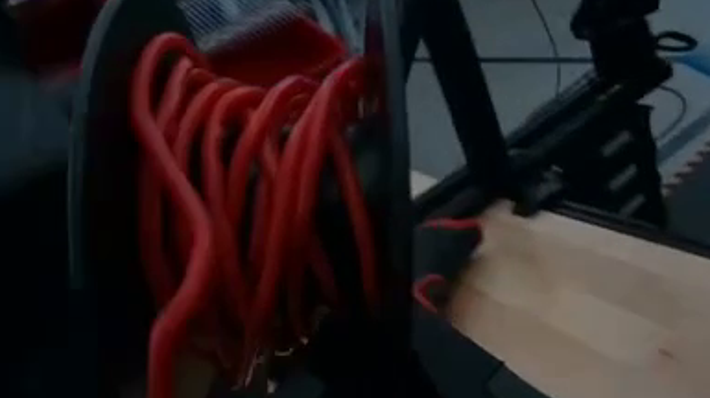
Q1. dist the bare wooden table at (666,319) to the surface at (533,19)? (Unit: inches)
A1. About 142 inches.

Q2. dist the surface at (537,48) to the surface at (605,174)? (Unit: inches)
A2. About 109 inches.

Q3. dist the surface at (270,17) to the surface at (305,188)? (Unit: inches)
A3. About 80 inches.

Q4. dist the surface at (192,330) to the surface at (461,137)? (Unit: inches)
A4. About 22 inches.

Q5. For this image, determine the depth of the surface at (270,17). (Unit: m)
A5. About 2.01 metres.

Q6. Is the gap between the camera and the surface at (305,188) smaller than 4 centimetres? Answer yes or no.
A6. No.

